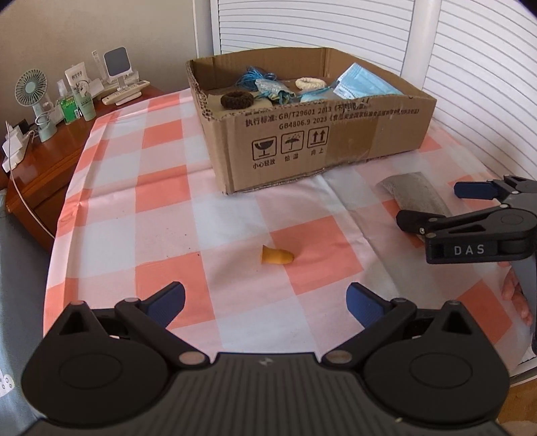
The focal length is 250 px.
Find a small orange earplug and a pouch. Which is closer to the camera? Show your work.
Small orange earplug: pixel (277, 257), depth: about 17.7 cm
Pouch: pixel (416, 195), depth: about 20.9 cm
Comparison: 17.7 < 20.9
Closer: small orange earplug
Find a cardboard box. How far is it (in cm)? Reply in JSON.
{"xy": [336, 134], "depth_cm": 20.5}
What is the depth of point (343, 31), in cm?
43.8
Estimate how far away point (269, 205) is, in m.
0.22
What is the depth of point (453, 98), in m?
0.32
